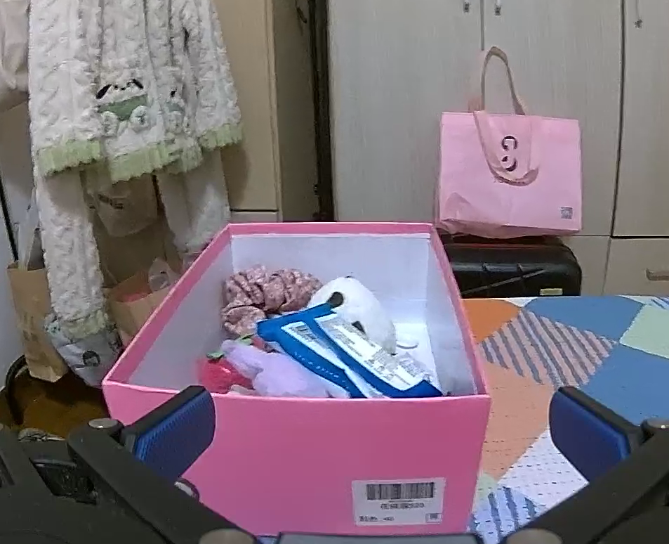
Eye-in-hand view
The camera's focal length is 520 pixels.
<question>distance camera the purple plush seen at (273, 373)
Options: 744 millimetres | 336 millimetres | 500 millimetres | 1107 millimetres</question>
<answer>336 millimetres</answer>
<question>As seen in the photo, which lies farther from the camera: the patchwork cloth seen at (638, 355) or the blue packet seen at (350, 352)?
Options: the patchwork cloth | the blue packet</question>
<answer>the patchwork cloth</answer>
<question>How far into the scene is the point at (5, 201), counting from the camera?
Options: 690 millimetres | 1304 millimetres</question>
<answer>1304 millimetres</answer>
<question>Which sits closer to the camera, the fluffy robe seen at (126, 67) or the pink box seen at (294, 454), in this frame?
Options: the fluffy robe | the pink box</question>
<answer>the pink box</answer>
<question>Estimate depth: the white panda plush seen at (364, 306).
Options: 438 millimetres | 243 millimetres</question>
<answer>438 millimetres</answer>
